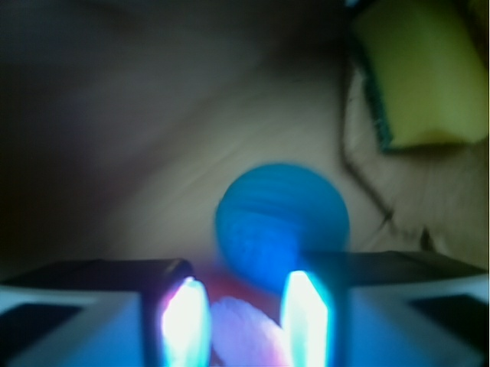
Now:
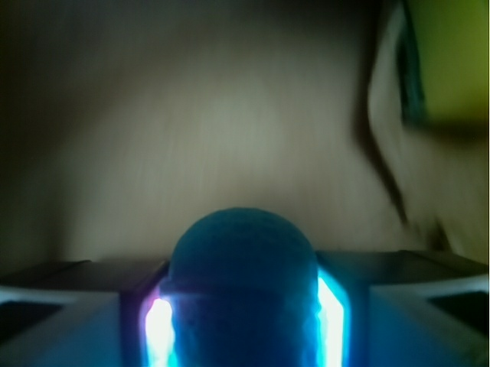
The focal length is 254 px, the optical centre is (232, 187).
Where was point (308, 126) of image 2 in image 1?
[302, 157]
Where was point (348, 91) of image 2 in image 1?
[332, 125]
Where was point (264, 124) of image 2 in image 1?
[265, 159]
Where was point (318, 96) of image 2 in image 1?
[307, 132]
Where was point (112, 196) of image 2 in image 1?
[150, 228]
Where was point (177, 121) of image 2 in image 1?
[196, 164]
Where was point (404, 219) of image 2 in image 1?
[391, 226]
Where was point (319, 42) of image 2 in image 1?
[304, 88]
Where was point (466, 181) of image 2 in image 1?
[445, 188]
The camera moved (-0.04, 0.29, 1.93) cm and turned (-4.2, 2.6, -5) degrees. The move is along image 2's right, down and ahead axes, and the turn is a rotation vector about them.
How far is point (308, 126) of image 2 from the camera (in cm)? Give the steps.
In image 1: (302, 157)
Lens distortion: small
Corrected for the turn = (302, 157) rotated by (4.2, -2.6, 5) degrees = (294, 144)
Parallax in y = 144 − 126 = 18 px
Pixels from centre = 144 − 187 = -43 px
Depth = (focal length × move down − pixels from centre × move ahead) ÷ parallax = (254 × 0.29 − (-43) × 1.93) ÷ 18 = (73.66 − (-82.99)) ÷ 18 = 156.65 ÷ 18 = 8.7 cm
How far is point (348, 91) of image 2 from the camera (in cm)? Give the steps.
In image 1: (332, 125)
Lens distortion: small
Corrected for the turn = (332, 125) rotated by (4.2, -2.6, 5) degrees = (327, 115)
Parallax in y = 115 − 91 = 24 px
Pixels from centre = 115 − 187 = -72 px
Depth = (focal length × move down − pixels from centre × move ahead) ÷ parallax = (254 × 0.29 − (-72) × 1.93) ÷ 24 = (73.66 − (-138.96)) ÷ 24 = 212.62 ÷ 24 = 8.9 cm
